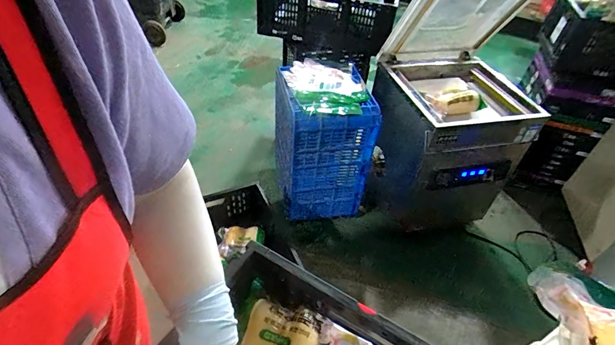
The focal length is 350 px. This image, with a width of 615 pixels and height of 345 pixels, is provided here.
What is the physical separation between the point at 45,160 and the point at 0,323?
0.086m

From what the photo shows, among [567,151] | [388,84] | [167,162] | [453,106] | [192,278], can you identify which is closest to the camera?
[167,162]

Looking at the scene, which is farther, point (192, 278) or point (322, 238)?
point (322, 238)

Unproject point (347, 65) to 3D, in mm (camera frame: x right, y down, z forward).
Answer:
(164, -441, 1461)

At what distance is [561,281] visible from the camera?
389mm

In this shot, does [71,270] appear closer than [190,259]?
Yes

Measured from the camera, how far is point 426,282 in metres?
1.610

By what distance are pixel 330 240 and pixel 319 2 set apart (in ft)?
3.433

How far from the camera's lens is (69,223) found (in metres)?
0.208

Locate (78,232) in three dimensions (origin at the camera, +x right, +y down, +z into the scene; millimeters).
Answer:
(-137, 36, 213)

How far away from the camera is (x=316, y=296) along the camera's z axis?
538 millimetres

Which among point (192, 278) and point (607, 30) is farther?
point (607, 30)

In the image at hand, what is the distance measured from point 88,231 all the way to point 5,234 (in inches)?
1.73

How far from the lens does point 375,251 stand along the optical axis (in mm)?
1670

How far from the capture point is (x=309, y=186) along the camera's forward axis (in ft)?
4.751

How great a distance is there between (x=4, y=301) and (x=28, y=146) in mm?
80

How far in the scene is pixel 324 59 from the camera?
5.118ft

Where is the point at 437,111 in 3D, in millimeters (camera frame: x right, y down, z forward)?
(455, -212, 1240)

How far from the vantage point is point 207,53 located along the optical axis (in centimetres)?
257.4

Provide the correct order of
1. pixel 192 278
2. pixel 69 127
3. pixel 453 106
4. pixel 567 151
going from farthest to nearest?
pixel 567 151
pixel 453 106
pixel 192 278
pixel 69 127

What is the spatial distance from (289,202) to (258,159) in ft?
2.153

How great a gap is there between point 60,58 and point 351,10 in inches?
56.53

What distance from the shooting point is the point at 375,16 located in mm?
1419
